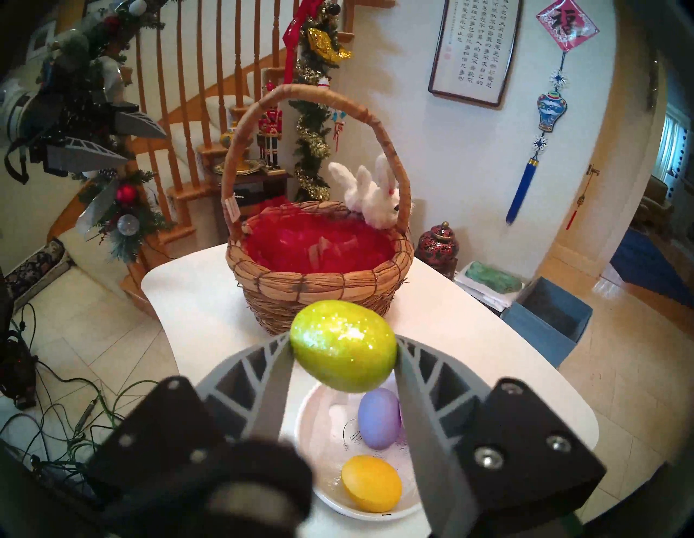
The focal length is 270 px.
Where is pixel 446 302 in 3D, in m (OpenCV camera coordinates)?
(0.176, 0.062, 0.436)

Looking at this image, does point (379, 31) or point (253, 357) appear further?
point (379, 31)

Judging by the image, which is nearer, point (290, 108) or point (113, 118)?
point (113, 118)

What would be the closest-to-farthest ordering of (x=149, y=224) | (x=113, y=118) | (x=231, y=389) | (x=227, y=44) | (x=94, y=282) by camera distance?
(x=231, y=389) → (x=113, y=118) → (x=149, y=224) → (x=227, y=44) → (x=94, y=282)

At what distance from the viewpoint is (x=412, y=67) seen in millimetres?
1188

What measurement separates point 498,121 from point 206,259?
138.0cm

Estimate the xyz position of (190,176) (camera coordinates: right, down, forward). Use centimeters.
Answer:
(-80.0, -47.3, 132.0)

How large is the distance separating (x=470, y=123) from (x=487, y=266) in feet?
2.404

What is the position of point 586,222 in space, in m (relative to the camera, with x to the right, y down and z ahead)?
(2.031, -0.364, 1.871)

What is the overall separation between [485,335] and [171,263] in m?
0.552

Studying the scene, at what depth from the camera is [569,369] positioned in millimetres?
1252

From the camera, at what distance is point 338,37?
1.084 meters

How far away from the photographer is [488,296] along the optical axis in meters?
1.207

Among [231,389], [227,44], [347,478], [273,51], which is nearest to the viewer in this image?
[231,389]

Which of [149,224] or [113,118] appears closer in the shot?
[113,118]

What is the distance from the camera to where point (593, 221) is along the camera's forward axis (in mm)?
1833

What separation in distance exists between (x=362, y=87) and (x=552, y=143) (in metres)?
0.977

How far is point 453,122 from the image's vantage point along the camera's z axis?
1.253m

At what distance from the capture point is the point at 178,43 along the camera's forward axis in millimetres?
937

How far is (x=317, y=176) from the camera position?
4.524 ft

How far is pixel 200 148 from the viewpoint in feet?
4.103

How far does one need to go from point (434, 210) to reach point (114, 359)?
1.847 meters

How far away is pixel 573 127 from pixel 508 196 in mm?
432
